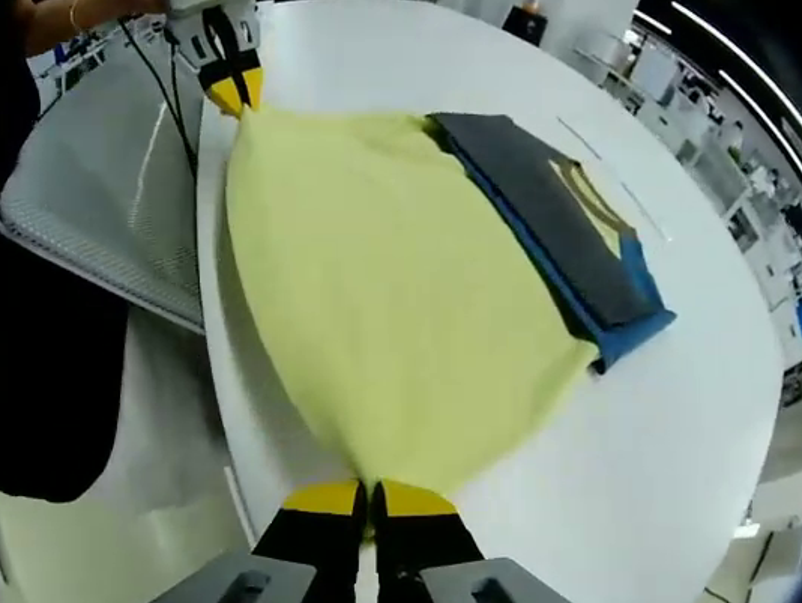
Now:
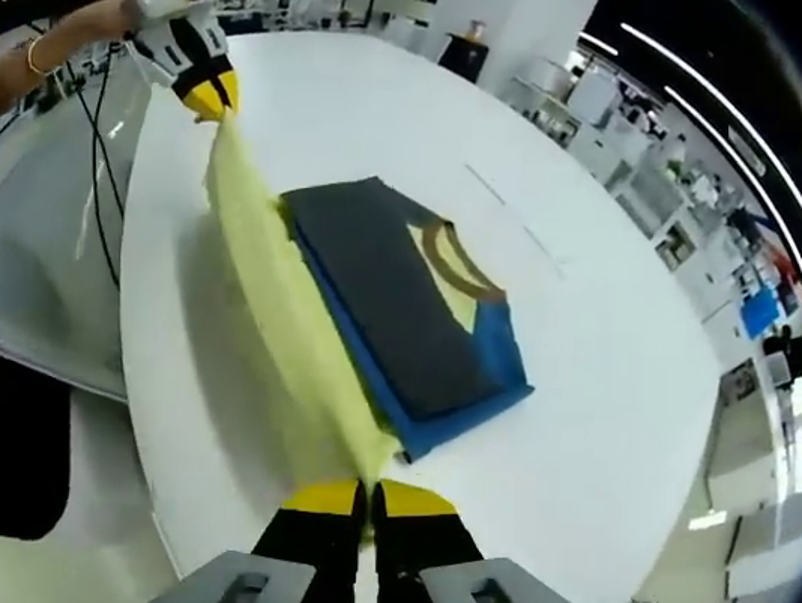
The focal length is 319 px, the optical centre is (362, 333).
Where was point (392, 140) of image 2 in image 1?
[482, 87]
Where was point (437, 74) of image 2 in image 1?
[504, 38]
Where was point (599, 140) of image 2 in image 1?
[664, 117]
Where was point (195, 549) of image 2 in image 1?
hidden
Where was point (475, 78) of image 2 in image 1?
[538, 47]
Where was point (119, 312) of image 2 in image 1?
[194, 232]
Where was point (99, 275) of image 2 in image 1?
[171, 194]
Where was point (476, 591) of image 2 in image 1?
on the gripper
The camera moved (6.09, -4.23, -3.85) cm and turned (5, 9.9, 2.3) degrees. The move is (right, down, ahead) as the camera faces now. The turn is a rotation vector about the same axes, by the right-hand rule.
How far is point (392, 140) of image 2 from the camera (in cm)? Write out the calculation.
Match in image 1: (482, 87)
Lens distortion: too large to triangulate
Depth by eye ~ 50.3 cm
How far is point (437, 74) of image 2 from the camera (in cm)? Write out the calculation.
Match in image 1: (504, 38)
Lens distortion: too large to triangulate
Depth by eye ~ 93.2 cm
